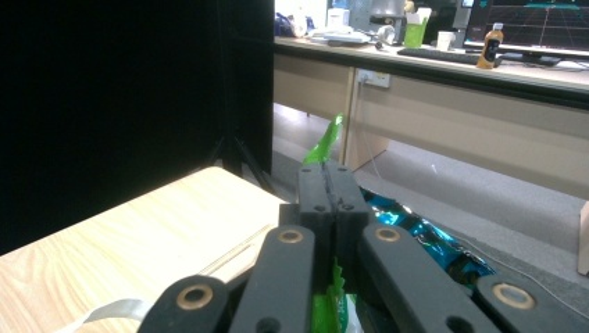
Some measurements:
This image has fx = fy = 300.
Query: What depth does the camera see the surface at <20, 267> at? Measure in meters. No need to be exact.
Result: 0.41 m
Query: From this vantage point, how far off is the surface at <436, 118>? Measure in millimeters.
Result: 1385 mm
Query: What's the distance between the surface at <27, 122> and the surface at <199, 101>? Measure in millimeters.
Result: 629 mm
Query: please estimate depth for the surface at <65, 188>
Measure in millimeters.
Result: 1111 mm
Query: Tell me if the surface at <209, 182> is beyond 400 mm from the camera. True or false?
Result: true
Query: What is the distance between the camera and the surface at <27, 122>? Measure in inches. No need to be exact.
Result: 38 in
